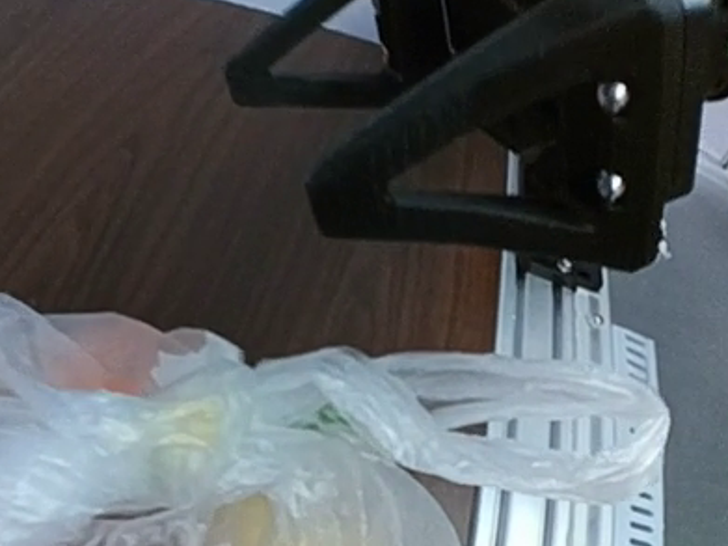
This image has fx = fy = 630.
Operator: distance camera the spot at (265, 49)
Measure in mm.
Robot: 188 mm
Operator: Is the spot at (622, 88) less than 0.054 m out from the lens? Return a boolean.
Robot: False
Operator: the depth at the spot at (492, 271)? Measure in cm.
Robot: 43.3 cm
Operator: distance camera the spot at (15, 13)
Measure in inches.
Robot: 20.0 in
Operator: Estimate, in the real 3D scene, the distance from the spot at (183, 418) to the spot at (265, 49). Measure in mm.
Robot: 116 mm
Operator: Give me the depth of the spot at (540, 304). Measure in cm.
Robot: 42.4 cm
